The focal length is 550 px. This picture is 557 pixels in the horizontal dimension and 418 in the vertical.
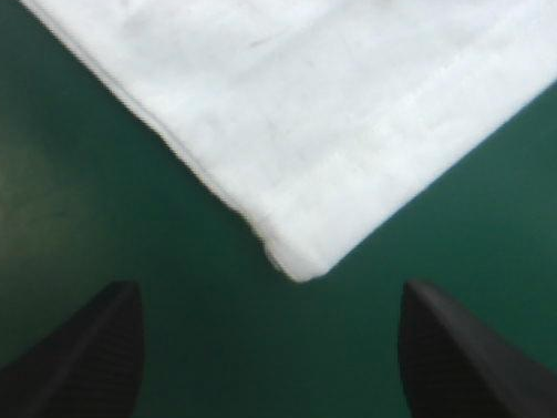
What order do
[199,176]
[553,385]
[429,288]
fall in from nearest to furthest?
[553,385]
[429,288]
[199,176]

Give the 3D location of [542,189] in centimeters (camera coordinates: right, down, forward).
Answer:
(8.1, -0.6, 17.2)

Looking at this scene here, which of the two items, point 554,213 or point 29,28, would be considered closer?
point 29,28

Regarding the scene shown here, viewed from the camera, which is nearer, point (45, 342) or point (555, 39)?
point (45, 342)

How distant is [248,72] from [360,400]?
11.5cm

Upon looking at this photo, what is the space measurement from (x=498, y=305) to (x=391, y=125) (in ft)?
0.246

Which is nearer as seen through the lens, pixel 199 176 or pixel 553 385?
pixel 553 385

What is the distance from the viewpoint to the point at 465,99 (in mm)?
155

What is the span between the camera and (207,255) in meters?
0.160

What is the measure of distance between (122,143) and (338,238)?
0.221ft

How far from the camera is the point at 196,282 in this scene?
16.3 cm

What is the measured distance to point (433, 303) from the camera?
10.5 centimetres

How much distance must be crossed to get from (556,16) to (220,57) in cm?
9.4

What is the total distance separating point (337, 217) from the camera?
0.527 ft

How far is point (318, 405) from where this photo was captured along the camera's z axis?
18.7cm

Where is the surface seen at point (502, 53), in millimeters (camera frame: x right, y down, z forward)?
(62, -43, 152)

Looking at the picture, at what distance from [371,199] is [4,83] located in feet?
0.336

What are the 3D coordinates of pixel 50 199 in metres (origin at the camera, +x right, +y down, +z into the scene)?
(-0.061, -0.003, 0.146)

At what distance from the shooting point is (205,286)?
164mm

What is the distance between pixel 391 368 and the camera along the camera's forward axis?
0.187m

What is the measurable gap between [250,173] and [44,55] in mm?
60

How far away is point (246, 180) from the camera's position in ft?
0.498

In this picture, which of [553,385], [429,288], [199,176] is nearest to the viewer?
[553,385]
